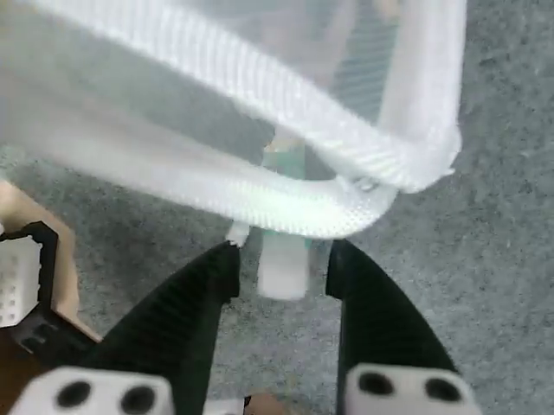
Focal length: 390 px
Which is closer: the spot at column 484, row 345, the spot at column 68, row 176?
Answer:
The spot at column 68, row 176, it seems.
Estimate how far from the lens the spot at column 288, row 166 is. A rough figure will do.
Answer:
Somewhere near 9 inches.
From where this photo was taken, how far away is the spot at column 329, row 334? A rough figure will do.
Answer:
10 inches.
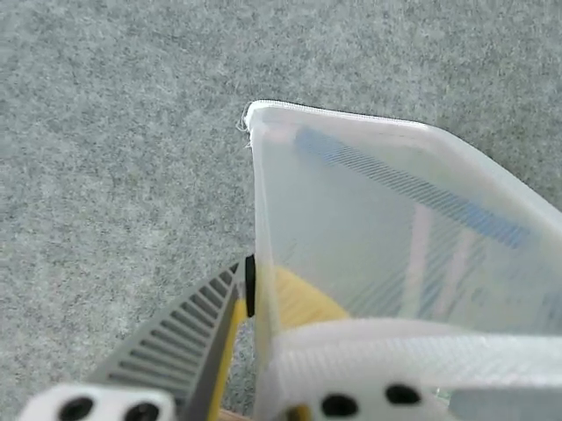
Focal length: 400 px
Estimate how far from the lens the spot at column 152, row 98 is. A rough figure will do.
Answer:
Somewhere near 10 inches.
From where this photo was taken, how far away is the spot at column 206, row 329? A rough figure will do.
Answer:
3 inches.
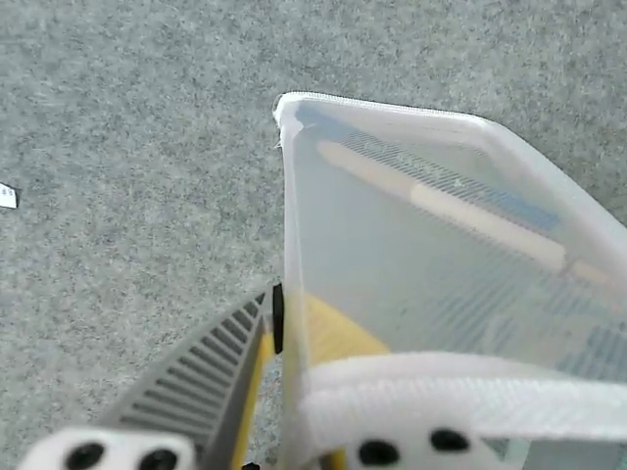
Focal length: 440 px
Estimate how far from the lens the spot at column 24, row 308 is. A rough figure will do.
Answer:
Somewhere near 10 inches.
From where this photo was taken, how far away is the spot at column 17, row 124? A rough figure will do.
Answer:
10 inches.
